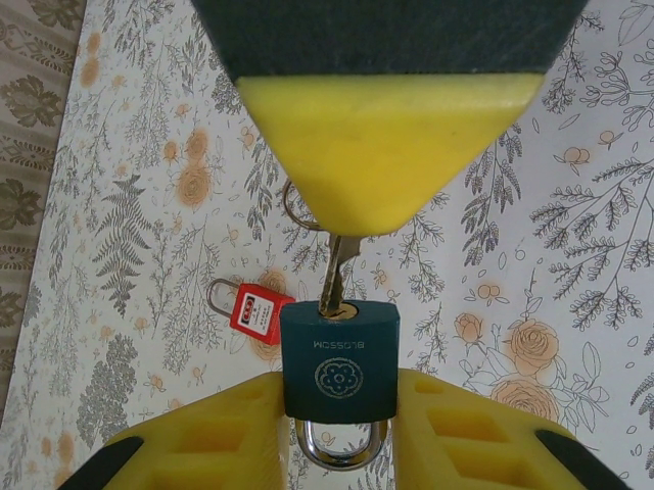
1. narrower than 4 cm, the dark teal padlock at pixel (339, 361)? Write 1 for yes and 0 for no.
1
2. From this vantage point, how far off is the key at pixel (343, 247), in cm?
Approx. 7.9 cm
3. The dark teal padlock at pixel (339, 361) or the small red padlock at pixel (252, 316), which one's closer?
The dark teal padlock
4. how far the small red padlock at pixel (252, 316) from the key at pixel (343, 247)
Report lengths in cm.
Approx. 25.6 cm
